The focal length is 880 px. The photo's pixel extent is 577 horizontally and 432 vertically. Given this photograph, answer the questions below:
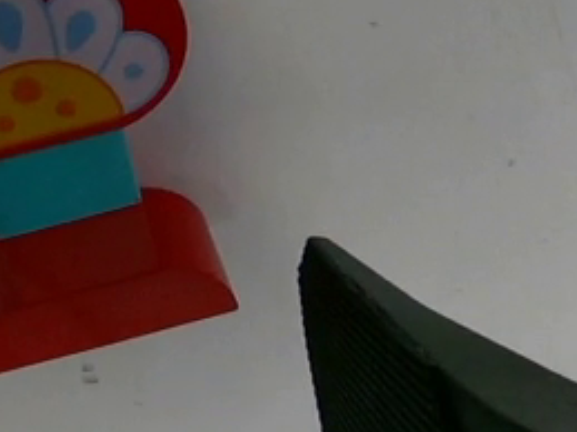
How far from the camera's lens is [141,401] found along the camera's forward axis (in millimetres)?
263

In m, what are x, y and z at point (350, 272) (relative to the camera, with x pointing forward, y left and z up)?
(0.130, -0.008, -0.008)

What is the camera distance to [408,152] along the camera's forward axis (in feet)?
0.768

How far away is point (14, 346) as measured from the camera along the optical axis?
0.192m

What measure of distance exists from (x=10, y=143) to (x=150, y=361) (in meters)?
0.109

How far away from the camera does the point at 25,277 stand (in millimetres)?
183

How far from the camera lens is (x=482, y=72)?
8.87 inches

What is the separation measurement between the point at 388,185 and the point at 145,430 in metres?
0.107

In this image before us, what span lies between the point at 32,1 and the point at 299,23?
73mm

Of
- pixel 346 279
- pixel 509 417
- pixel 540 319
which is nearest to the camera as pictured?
pixel 509 417

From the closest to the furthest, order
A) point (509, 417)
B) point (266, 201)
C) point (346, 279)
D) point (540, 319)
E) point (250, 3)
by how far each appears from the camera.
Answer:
point (509, 417) → point (346, 279) → point (250, 3) → point (266, 201) → point (540, 319)

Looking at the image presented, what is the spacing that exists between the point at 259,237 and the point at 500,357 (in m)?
0.139

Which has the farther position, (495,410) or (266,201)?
(266,201)

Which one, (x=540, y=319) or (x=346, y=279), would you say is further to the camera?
(x=540, y=319)

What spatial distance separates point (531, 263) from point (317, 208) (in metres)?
0.075

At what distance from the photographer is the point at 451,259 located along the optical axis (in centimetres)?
26.4

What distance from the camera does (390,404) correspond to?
0.104 metres

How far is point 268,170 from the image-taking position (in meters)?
0.224

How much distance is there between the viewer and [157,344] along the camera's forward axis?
25.0 centimetres

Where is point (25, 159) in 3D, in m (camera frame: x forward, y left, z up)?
(0.164, 0.051, 0.011)

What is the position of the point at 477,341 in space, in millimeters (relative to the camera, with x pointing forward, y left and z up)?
(103, -20, -14)

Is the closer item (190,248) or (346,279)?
(346,279)

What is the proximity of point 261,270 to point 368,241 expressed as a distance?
3.1cm
